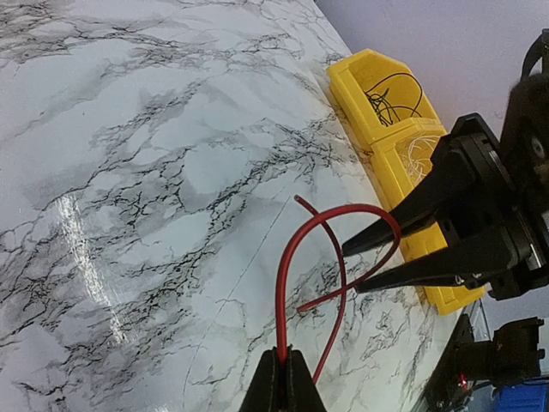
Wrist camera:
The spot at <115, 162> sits 18.2 centimetres from the camera.
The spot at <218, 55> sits 27.9 centimetres from the camera.
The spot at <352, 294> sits 27.3 centimetres from the camera.
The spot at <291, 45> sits 37.2 centimetres from the camera.
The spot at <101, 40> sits 20.0 centimetres from the camera.
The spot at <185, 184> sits 21.1 centimetres from the camera.
